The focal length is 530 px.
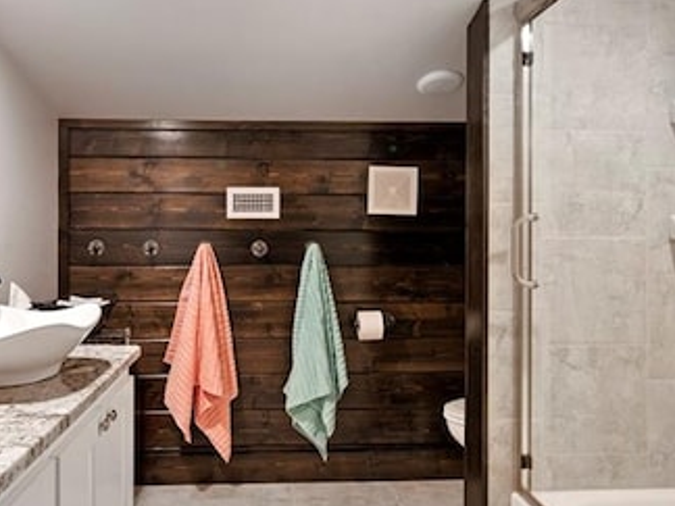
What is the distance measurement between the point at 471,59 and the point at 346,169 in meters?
0.94

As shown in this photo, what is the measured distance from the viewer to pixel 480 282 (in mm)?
1875

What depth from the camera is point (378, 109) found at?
2578mm

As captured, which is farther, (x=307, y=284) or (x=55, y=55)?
(x=307, y=284)

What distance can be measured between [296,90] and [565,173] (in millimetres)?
1161

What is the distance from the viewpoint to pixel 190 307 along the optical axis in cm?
248

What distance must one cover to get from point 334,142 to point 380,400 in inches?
52.6

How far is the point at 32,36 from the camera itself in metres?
1.82

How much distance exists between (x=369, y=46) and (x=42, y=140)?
1503mm

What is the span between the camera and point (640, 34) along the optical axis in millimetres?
1792

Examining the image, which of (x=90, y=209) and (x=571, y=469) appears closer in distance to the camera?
(x=571, y=469)

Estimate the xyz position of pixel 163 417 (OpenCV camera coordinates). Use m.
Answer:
(-0.88, 0.82, 2.59)

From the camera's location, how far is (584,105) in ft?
6.12

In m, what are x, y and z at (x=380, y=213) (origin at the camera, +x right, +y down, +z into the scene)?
(0.20, -0.20, 2.72)

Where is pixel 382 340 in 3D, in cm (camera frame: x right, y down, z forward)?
(21, 44, 277)

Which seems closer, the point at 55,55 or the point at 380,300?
the point at 55,55

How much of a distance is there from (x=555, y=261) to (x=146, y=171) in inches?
73.4

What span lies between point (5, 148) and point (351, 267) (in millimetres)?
1638

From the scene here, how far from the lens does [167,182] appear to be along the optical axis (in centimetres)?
258

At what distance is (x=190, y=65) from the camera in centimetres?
211

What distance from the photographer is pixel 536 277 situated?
6.04ft
